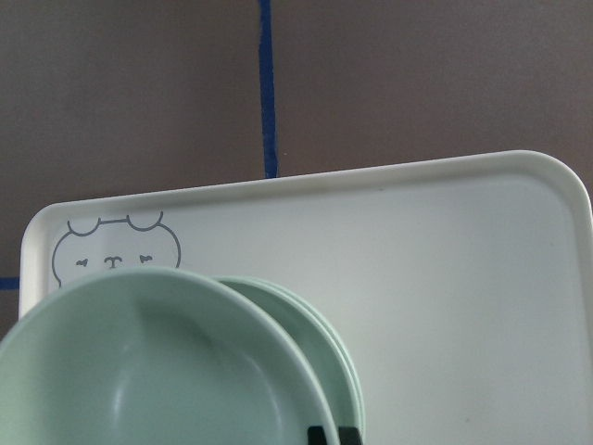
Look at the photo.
How far is the held bowl located at column 158, row 371 away from pixel column 239, row 400 (centimetres)? Format: JSON -> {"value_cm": 3.9}
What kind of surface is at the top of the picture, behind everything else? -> A brown surface with blue lines
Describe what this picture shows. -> A pale green bowl is held over another pale green dish on a white tray with a cartoon animal face drawn in one corner.
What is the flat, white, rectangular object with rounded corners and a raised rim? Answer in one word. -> Tray
Can you tell how far the held bowl located at column 158, row 371 is from the camera (centimetres)? Format: JSON -> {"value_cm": 19.3}
Distance of pixel column 426, row 298 from the lens (centimetres)? Format: JSON -> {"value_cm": 25.1}
